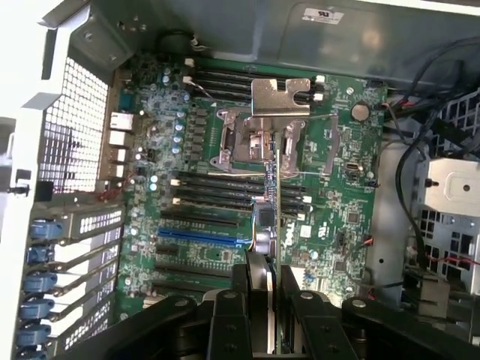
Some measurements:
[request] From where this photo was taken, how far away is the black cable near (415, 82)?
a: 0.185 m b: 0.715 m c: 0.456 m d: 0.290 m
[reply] d: 0.290 m
